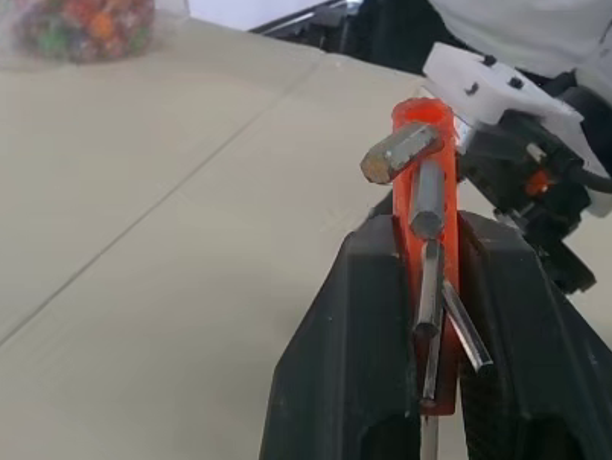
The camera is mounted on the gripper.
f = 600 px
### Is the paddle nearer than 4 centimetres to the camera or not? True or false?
no paddle in this image

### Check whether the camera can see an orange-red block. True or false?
true

